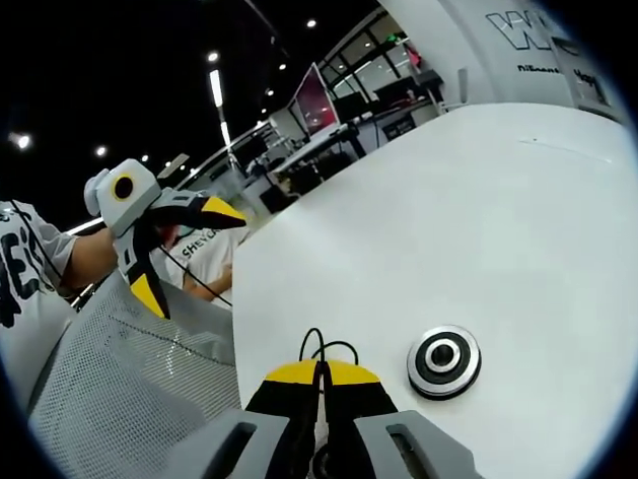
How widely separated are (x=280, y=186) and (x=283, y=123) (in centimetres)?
201.5

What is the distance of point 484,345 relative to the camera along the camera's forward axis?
8.8 cm

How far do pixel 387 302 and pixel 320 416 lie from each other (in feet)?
0.334

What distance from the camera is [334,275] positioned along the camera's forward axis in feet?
0.752

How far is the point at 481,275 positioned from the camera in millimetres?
127

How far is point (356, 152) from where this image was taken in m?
0.776

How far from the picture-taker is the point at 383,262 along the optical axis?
0.204 metres

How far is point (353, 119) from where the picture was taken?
2123mm

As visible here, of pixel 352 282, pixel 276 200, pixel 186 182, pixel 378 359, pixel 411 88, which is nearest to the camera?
pixel 378 359

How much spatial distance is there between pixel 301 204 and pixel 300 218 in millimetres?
103

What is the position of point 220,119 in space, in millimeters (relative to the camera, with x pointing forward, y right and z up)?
(3309, -1859, 2315)

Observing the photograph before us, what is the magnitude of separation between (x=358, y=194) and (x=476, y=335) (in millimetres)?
331

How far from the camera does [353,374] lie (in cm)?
8.0

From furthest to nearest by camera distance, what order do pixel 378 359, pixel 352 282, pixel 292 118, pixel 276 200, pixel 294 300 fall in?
pixel 292 118
pixel 276 200
pixel 294 300
pixel 352 282
pixel 378 359

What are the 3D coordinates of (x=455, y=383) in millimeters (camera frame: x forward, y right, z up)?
(71, 67, -69)

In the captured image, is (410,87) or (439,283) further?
(410,87)

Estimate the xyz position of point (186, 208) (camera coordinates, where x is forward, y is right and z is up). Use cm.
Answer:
(18.1, -13.1, 3.2)

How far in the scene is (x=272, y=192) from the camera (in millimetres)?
3505

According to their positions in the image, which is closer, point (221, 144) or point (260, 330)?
point (260, 330)

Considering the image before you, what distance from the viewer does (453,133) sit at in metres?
0.427

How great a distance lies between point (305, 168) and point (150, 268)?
3.365 metres

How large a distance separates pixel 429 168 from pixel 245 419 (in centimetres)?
39.9

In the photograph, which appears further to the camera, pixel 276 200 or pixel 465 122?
pixel 276 200
